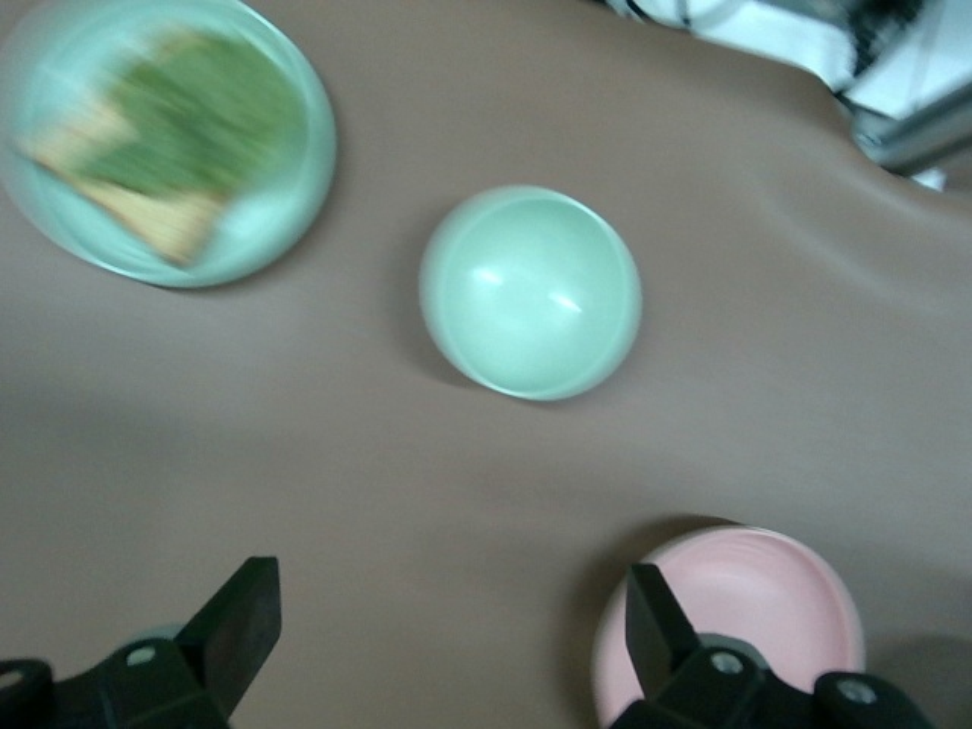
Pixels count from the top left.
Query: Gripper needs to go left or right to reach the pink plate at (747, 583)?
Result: right
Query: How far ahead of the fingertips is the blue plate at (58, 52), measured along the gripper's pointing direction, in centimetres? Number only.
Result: 24.4
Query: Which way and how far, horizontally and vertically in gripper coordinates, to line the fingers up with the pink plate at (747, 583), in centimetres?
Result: right 19.8 and down 11.6
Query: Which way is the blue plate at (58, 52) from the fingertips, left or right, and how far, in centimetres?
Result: left 27.5
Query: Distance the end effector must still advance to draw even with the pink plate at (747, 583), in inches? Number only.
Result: 10.0
